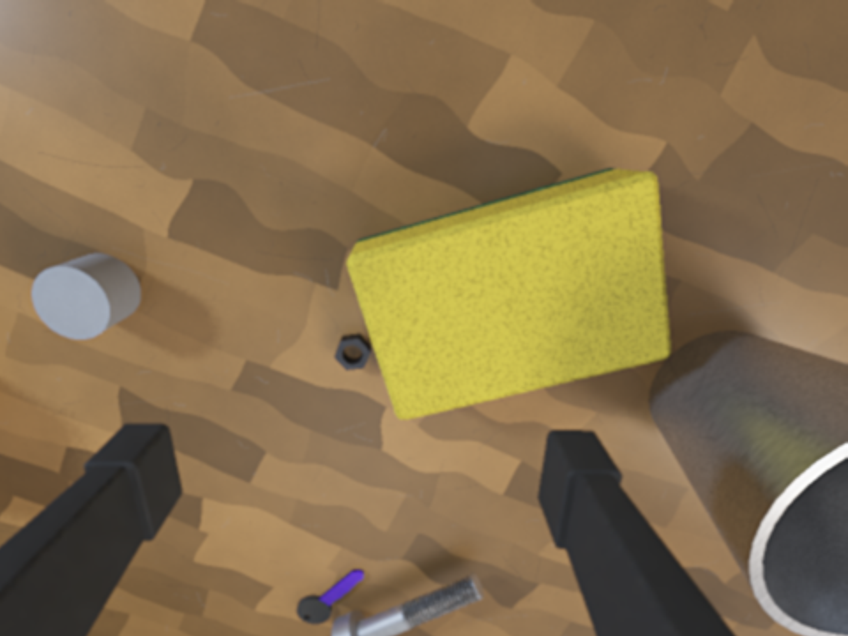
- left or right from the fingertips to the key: left
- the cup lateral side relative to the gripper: right
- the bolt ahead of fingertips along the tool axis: 7 cm
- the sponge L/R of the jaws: right
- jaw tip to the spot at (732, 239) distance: 16 cm
